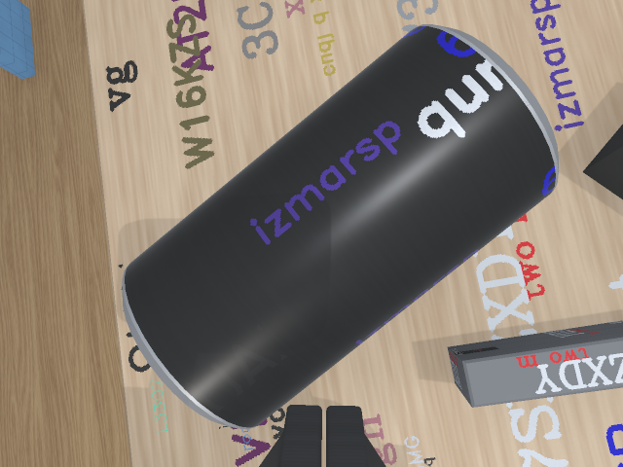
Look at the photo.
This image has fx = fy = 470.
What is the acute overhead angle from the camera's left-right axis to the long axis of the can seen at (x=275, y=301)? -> 38°
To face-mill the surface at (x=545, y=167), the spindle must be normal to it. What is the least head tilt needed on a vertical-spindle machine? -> 53°
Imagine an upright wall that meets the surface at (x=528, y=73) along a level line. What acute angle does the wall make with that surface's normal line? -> 0°
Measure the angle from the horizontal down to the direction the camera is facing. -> 78°
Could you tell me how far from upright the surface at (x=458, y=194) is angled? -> 58°
